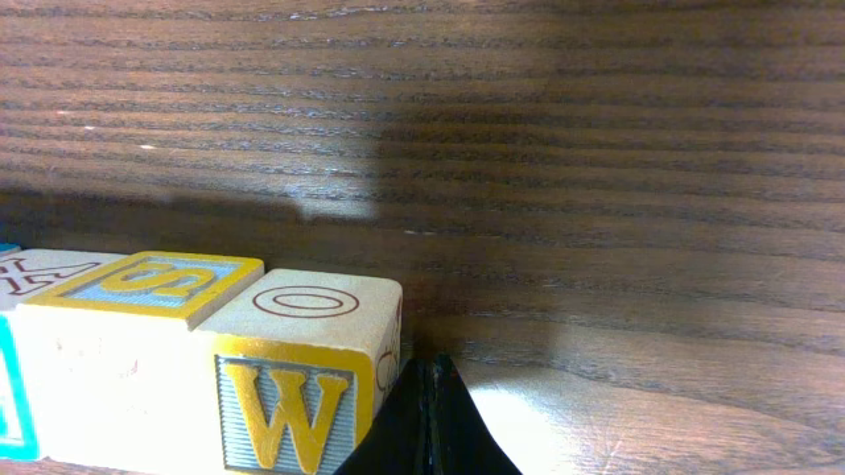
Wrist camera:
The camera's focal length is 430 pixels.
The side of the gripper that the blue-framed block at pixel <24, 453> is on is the left.
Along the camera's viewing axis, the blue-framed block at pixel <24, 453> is 79mm out.
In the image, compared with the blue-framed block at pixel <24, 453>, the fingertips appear higher.
